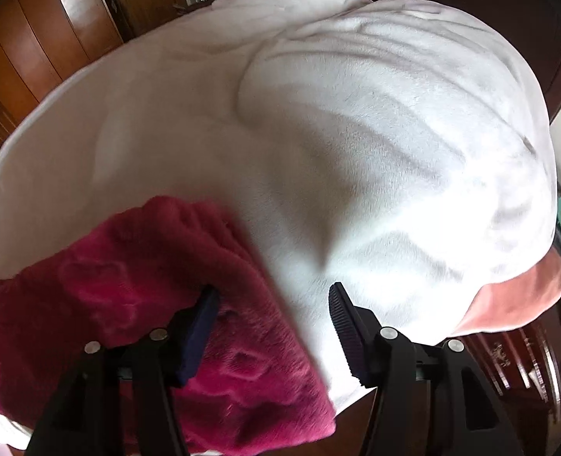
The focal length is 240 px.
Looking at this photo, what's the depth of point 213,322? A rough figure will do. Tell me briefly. Measured from the camera, point 213,322 is 102 mm away.
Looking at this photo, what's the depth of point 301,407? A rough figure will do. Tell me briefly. Measured from the camera, point 301,407 is 99 mm away.
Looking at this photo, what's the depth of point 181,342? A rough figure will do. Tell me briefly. Measured from the camera, point 181,342 is 72 mm away.
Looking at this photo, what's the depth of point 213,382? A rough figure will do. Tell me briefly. Measured from the camera, point 213,382 is 101 mm away.
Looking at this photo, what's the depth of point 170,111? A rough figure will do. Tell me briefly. Measured from the camera, point 170,111 is 182 mm away.
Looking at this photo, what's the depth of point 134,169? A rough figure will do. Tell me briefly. Measured from the camera, point 134,169 is 170 mm away.
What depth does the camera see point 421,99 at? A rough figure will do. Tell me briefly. By my estimate, point 421,99 is 142 mm from the camera.
